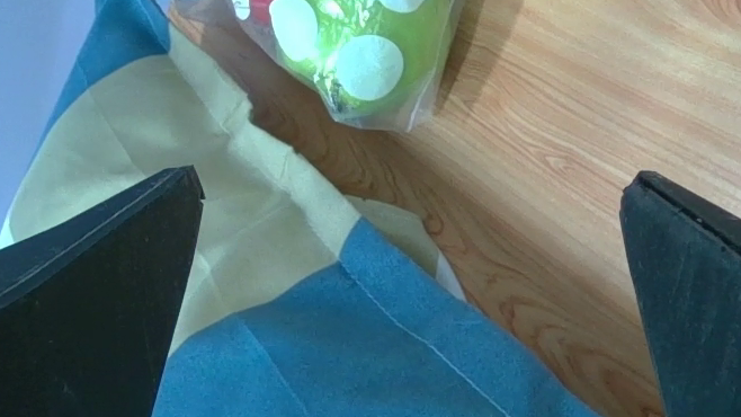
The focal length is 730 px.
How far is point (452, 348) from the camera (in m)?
0.26
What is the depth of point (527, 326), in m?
0.32
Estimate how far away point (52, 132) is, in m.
0.41
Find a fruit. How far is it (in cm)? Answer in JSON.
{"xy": [359, 16], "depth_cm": 32.9}
